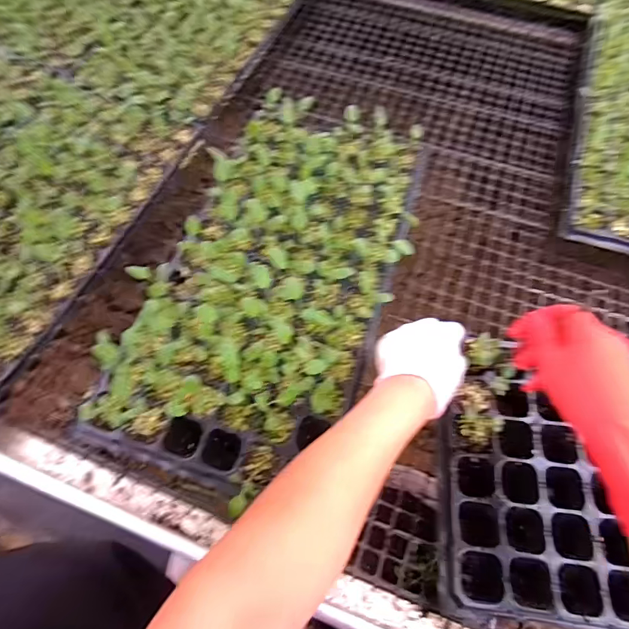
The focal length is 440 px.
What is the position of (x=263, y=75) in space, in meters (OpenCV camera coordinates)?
(-0.093, -0.429, 0.795)

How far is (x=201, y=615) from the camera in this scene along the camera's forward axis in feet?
0.753

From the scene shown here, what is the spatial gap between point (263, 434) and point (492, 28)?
868mm

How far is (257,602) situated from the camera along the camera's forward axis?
24.4 centimetres

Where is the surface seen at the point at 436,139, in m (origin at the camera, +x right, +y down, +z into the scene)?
(0.199, -0.286, 0.722)

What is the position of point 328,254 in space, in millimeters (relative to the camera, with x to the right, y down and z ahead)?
(18, -74, 541)

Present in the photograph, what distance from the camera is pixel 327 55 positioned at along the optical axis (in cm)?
81.5

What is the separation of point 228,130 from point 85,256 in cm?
33.1

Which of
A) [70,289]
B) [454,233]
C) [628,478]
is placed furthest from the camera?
[454,233]

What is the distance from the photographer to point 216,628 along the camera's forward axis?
22.6 centimetres

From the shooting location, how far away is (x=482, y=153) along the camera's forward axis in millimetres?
702

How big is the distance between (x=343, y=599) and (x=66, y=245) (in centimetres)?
51.2

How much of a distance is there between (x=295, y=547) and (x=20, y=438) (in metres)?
0.368

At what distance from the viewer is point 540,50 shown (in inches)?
31.99

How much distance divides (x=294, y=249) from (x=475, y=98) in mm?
457

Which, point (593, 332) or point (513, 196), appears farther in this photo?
point (513, 196)

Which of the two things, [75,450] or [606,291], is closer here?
[75,450]

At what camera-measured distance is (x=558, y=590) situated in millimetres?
385

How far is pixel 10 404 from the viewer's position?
1.568 ft

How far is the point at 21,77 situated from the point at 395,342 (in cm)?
71.3

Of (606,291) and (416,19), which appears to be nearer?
(606,291)

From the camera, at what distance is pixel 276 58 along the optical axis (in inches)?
31.80

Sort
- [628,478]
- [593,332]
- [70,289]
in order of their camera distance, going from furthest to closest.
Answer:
1. [70,289]
2. [593,332]
3. [628,478]
